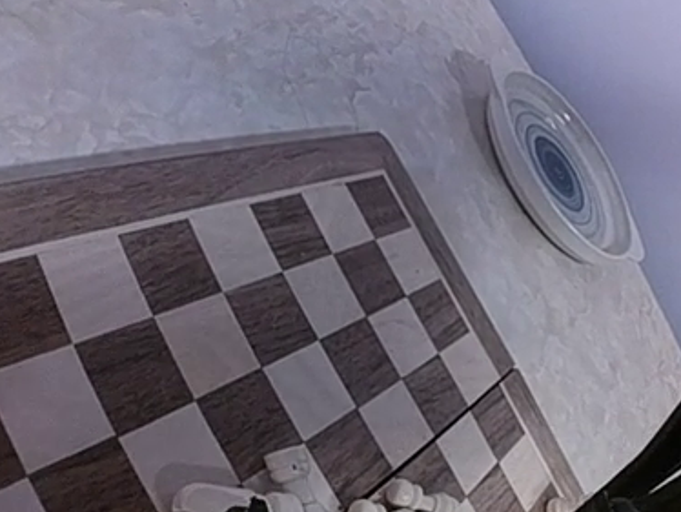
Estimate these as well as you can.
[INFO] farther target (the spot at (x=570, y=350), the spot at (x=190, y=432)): spot at (x=570, y=350)
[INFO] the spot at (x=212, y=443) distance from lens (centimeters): 20
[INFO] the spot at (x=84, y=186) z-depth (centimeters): 21
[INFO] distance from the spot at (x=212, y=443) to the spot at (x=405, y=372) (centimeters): 10
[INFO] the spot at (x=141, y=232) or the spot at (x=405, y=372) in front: spot at (x=141, y=232)
